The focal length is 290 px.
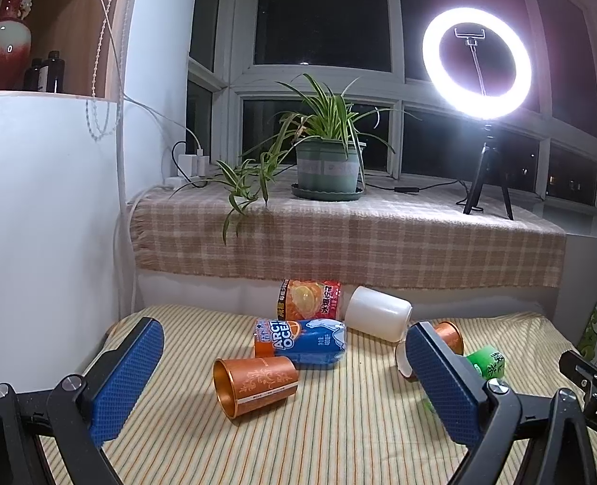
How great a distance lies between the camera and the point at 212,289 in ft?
1.714

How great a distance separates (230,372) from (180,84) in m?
0.695

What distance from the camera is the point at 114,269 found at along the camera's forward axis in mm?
464

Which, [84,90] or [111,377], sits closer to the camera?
[111,377]

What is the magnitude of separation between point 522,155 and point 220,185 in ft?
4.758

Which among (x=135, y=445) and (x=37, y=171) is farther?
(x=37, y=171)

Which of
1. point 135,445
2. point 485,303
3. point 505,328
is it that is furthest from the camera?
point 485,303

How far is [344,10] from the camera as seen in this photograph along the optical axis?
0.967 metres

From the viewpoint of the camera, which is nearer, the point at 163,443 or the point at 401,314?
the point at 163,443

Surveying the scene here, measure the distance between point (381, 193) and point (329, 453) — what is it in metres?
0.576

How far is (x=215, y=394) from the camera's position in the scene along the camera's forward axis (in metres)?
0.319

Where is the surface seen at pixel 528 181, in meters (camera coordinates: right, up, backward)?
(1.216, 0.312, -1.166)

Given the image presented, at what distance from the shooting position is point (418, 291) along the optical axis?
19.75 inches

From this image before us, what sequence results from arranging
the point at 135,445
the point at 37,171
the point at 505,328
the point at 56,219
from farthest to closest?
the point at 505,328 → the point at 56,219 → the point at 37,171 → the point at 135,445

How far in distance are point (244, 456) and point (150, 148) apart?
0.586m

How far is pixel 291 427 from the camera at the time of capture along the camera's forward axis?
0.924 ft

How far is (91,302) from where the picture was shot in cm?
39.2

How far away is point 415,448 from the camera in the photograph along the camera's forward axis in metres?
0.246

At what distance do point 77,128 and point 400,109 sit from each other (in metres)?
1.131

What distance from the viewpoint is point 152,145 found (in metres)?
0.552

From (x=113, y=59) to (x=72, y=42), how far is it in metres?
0.128

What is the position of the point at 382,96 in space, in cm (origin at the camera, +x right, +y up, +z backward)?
(34.9, 59.0, -105.9)

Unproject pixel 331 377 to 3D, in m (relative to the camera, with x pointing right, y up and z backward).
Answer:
(0.046, -0.181, -0.365)
